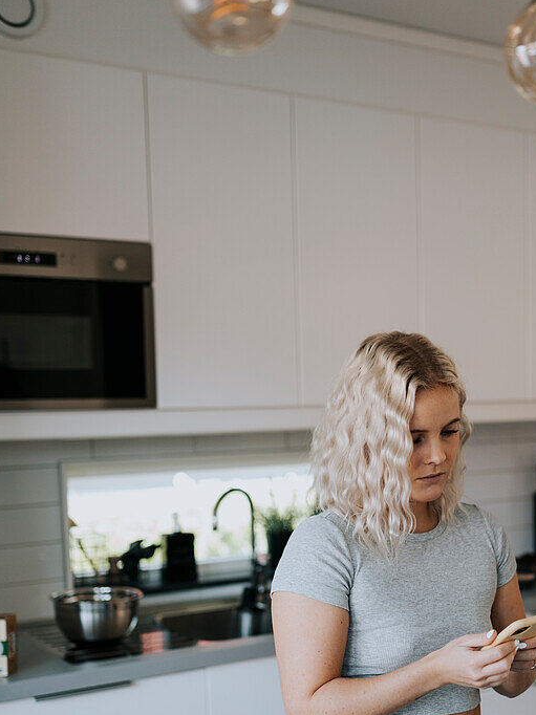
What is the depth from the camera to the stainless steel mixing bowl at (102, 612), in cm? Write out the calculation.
Edges: (55, 619), (137, 611)
True size parallel to the image plane ≈ 20.2 cm
Size in the image = √((137 - 55)² + (619 - 611)²) = 82 px
Focal length ≈ 990 px
Depth = focal length · true size / size in the image = 990 · 20.2 / 82 = 243.9 cm
